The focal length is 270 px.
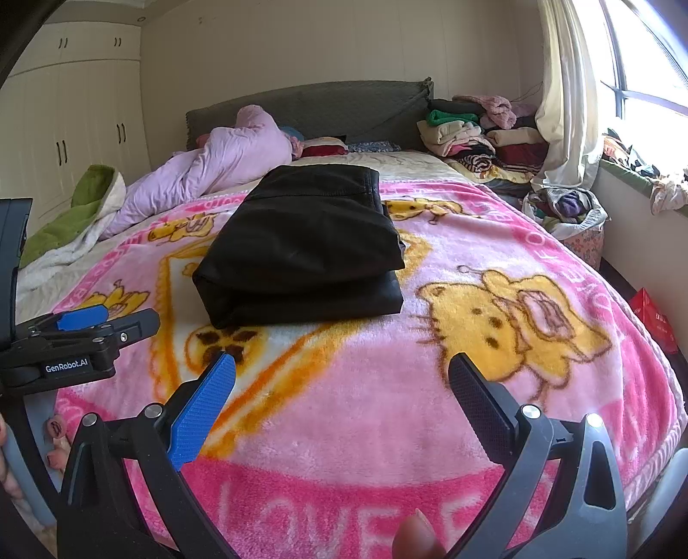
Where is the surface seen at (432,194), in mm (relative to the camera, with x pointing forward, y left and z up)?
(666, -245, 239)

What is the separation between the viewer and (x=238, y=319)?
244 millimetres

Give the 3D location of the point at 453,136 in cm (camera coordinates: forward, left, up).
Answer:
(138.7, -70.6, 92.3)

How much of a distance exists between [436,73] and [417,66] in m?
0.17

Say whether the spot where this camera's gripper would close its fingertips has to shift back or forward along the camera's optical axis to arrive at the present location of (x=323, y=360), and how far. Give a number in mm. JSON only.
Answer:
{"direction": "forward", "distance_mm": 87}

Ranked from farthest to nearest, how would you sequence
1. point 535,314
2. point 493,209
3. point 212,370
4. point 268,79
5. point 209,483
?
point 268,79 → point 493,209 → point 535,314 → point 209,483 → point 212,370

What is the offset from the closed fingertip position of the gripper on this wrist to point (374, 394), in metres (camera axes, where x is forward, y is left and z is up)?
(0.057, -0.023, -0.049)

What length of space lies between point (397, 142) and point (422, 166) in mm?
893

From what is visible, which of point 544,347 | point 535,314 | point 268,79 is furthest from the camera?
point 268,79

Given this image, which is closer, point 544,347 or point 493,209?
point 544,347

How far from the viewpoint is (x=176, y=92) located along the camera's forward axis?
177.5cm

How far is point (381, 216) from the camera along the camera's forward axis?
25.2 centimetres

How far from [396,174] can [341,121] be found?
1203mm

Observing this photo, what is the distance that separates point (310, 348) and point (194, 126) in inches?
102.85

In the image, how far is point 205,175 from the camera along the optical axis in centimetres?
92.0

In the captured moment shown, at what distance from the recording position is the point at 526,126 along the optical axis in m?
1.22

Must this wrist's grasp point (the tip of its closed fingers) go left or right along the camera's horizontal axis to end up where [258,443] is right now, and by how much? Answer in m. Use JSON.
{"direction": "left", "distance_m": 0.061}

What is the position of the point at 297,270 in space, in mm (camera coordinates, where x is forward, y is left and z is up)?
(226, 39, 10)

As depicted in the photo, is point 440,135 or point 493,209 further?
point 440,135

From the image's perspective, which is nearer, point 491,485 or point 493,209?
point 491,485

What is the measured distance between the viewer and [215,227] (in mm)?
530

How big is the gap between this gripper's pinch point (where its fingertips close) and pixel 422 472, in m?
0.10

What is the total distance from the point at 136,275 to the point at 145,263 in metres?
0.04

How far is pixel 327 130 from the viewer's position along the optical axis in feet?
6.18

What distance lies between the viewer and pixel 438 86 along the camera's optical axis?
163.5 cm

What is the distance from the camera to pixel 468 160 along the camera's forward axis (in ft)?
4.57

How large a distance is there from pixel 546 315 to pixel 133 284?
589 millimetres
